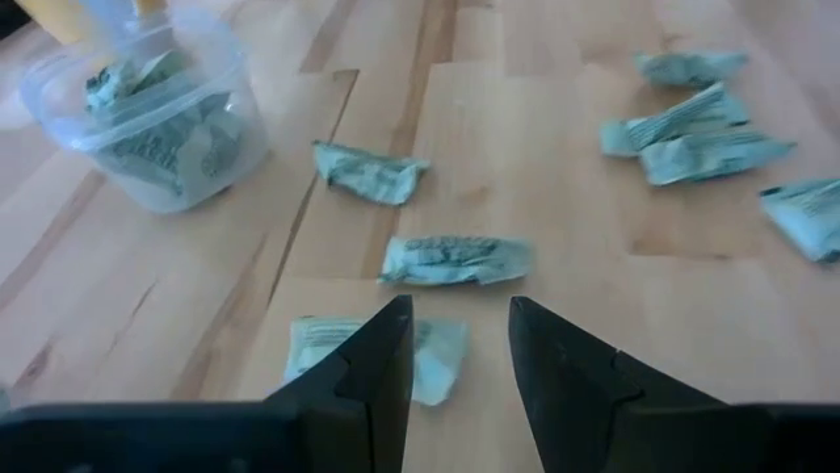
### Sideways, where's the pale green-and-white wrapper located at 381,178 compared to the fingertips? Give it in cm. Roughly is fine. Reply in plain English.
Centering the tool tip on the pale green-and-white wrapper located at 381,178 calls for a sideways translation of 3 centimetres to the left.

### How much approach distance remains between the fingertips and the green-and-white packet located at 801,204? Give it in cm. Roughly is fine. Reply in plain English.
Only counting the approach direction, the green-and-white packet located at 801,204 is forward of the fingertip plane by 4 centimetres.

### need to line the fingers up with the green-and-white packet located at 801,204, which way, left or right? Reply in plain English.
To bring the tool in line with the green-and-white packet located at 801,204, nudge it right.

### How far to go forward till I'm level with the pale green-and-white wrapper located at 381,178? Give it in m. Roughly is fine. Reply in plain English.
Counting only the direction the gripper points, the pale green-and-white wrapper located at 381,178 is ahead of the jaw tips by 0.09 metres.

